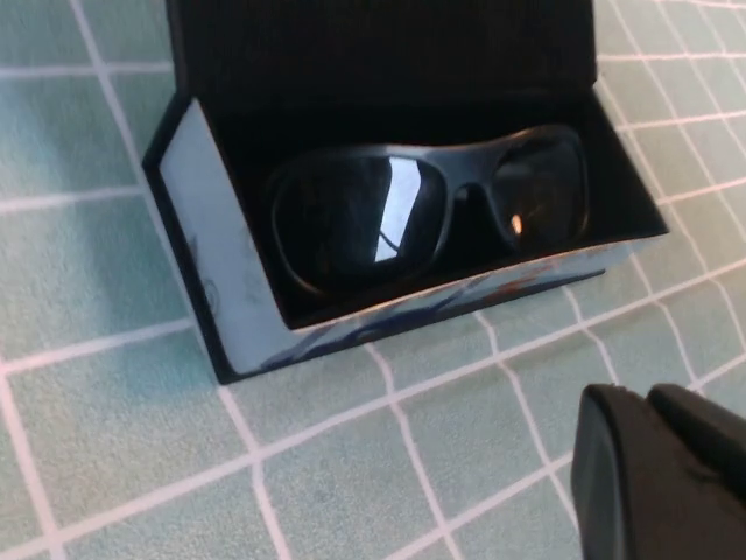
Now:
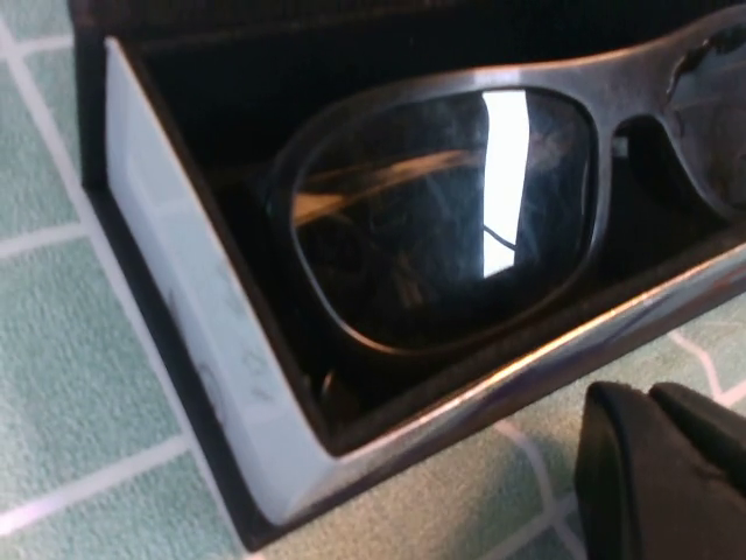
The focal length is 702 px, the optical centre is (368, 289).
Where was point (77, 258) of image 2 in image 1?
[136, 207]
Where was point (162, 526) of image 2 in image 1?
[176, 363]
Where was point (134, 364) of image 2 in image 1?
[166, 274]
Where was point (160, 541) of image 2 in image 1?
[174, 371]
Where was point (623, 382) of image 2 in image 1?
[441, 334]
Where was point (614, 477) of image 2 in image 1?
on the gripper
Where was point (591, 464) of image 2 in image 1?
on the gripper
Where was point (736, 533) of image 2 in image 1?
on the gripper
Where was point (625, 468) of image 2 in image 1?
on the gripper
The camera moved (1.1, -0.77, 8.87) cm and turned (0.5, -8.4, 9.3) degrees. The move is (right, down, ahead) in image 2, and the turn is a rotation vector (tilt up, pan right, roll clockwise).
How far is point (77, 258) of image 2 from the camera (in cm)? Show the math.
In image 1: (136, 207)
Lens distortion: small
Without the rotation = (136, 207) rotated by (-0.5, 8.4, -9.3) degrees = (236, 245)
Parallax in x = 236 - 77 = 159 px
Pixels from centre = 236 - 368 = -132 px
Depth = (focal length * move right - pixels from centre * move ahead) / parallax = (702 * 1.1 - (-132) * 8.87) / 159 = (772.2 - (-1170.84)) / 159 = 1943.04 / 159 = 12.2 cm
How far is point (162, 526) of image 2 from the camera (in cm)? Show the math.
In image 1: (176, 363)
Lens distortion: small
Without the rotation = (176, 363) rotated by (-0.5, 8.4, -9.3) degrees = (297, 388)
Parallax in y = 388 - 526 = -138 px
Pixels from centre = 388 - 289 = 99 px
Depth = (focal length * move down - pixels from centre * move ahead) / parallax = (702 * (-0.77) - 99 * 8.87) / (-138) = (-540.54 - 878.13) / (-138) = -1418.67 / (-138) = 10.3 cm
